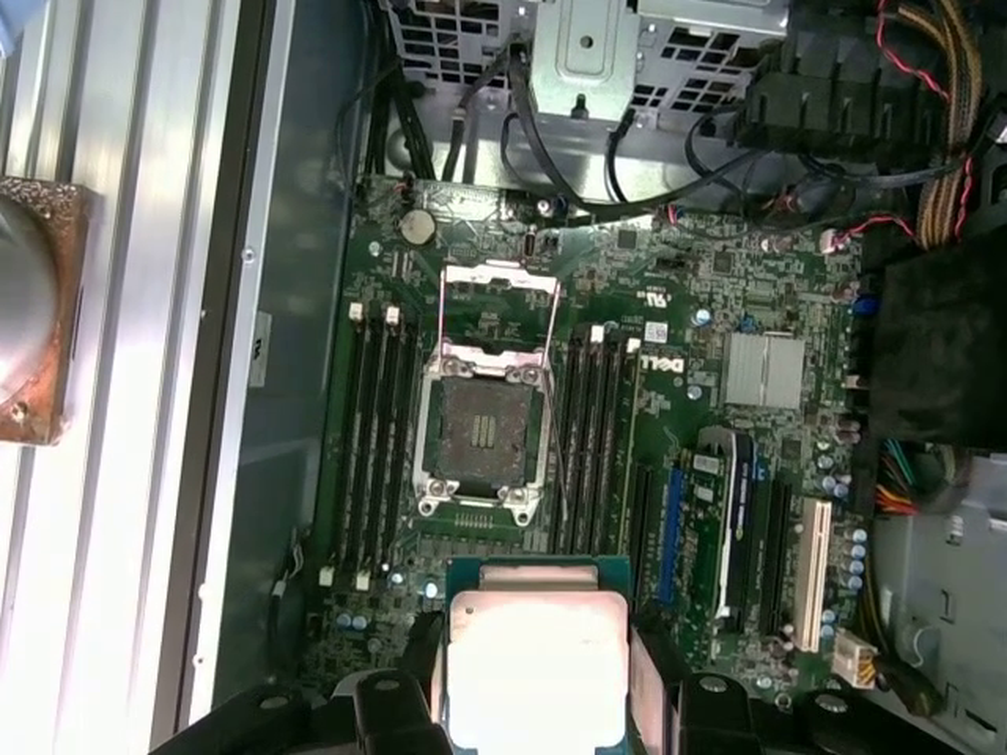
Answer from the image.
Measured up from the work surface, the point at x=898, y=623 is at 0.03 m.
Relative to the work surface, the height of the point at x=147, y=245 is 0.00 m.
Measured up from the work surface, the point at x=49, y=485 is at 0.00 m.
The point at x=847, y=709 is 0.28 m above the work surface.
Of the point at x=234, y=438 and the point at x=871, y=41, the point at x=871, y=41 is lower.
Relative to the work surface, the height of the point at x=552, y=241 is 0.02 m.
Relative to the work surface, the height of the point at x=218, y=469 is 0.17 m.
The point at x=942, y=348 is 0.09 m above the work surface.
